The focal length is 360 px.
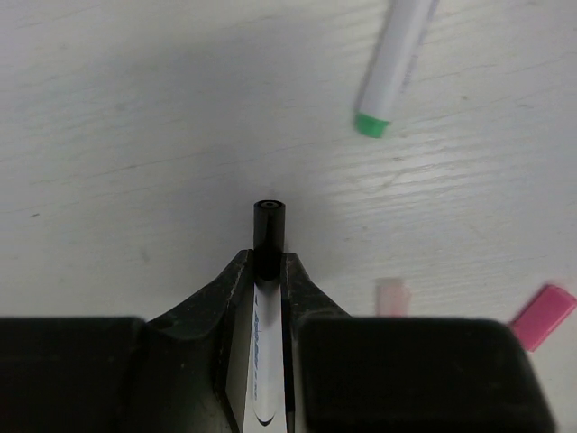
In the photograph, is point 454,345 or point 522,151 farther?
point 522,151

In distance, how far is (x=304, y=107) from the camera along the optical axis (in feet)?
0.429

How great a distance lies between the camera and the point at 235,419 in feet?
0.303

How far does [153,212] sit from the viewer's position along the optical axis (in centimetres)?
15.0

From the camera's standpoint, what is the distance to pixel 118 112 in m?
0.134

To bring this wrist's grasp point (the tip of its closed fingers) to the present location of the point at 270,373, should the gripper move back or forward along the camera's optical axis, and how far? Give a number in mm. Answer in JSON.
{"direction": "forward", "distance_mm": 24}

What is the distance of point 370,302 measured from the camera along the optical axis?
16.4cm

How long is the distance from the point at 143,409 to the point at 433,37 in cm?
13.4

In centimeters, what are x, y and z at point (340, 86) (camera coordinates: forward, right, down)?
(12.7, 2.1, -4.8)

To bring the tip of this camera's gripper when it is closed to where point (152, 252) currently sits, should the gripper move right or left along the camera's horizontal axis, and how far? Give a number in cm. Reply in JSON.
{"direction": "left", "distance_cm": 5.2}

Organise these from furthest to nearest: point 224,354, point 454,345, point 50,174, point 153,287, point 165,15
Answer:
point 153,287
point 50,174
point 165,15
point 224,354
point 454,345

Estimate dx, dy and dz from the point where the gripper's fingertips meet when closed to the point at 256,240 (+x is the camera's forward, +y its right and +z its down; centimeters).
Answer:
(-0.9, -0.5, -0.9)

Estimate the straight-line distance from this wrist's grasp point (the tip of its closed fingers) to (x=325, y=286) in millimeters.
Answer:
31

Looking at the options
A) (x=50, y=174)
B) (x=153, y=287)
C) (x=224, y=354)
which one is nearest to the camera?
(x=224, y=354)

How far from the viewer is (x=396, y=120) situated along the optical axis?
131 mm

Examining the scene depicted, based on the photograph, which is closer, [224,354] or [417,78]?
[224,354]

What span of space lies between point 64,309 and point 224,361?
5.40 inches

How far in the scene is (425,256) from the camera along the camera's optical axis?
154mm

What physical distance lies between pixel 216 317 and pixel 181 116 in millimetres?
85

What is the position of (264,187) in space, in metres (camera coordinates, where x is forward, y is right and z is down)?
(0.144, -0.007, -0.013)

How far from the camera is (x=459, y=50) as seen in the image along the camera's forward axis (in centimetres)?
12.1

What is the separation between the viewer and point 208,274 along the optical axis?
6.37 inches

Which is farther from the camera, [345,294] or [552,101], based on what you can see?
[345,294]

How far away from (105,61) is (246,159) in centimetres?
6.2

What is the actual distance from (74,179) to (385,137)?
0.127 m

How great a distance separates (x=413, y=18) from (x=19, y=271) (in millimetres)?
197

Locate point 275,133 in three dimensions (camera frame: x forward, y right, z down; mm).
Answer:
(135, -2, -33)
